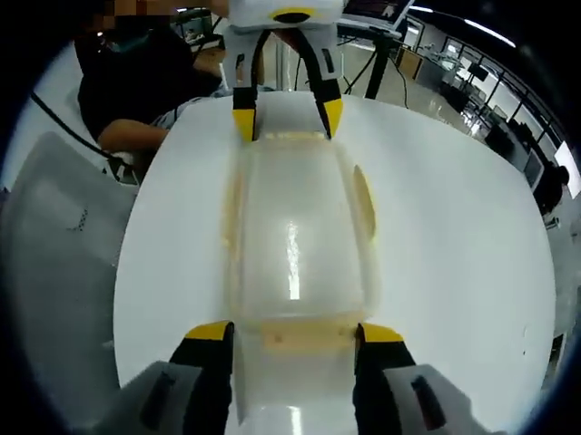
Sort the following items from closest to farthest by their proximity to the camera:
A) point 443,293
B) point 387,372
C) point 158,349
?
point 387,372
point 158,349
point 443,293

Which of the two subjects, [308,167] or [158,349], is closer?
[158,349]

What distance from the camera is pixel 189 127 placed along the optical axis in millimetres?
213

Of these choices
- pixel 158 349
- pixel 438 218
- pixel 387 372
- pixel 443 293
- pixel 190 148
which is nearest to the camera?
pixel 387 372

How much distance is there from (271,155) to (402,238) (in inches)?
5.97

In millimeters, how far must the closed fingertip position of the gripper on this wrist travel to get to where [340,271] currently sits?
38

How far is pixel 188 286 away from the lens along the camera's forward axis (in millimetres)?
129

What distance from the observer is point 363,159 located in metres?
0.189

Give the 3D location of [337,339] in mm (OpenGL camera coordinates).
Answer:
(32, -76, -118)

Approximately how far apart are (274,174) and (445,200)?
0.667 ft

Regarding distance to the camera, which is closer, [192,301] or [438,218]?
[192,301]

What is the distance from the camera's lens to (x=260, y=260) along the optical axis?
14.0cm

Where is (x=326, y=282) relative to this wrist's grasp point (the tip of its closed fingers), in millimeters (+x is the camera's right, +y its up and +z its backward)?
(14, 19, -8)

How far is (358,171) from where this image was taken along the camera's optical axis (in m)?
0.181

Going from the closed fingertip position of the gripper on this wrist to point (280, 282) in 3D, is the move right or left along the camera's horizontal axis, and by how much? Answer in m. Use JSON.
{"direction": "left", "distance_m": 0.020}

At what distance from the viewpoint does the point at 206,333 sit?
0.284 ft

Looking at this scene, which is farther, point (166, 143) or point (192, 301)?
point (166, 143)

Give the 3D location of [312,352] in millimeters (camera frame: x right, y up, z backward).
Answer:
(14, -85, -114)

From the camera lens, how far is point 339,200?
165 millimetres

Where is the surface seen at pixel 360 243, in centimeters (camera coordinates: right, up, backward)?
(5.6, -0.9, -14.9)

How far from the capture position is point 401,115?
0.818 ft

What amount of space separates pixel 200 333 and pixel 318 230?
4.46 inches

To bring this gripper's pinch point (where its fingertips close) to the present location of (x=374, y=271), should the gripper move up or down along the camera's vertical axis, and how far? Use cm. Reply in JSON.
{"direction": "up", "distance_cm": 2.4}

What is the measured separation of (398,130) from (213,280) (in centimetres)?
30.2

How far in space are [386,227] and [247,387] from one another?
17.3 centimetres

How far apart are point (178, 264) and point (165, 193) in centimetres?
8.2

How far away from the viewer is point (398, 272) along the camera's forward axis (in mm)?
139
